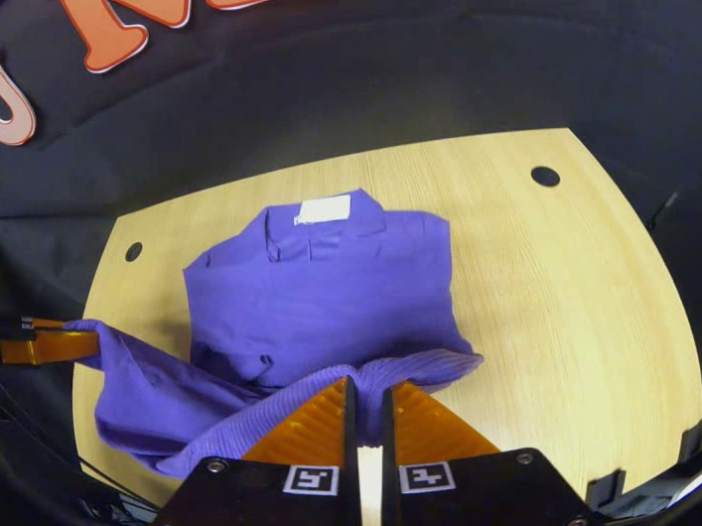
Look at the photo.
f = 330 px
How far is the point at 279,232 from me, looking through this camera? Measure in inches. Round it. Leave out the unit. 21
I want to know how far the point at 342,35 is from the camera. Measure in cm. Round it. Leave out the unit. 30
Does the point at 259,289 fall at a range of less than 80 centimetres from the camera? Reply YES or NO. YES
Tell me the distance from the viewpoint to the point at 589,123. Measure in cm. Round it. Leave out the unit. 47
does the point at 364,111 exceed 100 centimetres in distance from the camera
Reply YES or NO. NO
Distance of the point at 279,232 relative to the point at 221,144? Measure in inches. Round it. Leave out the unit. 8
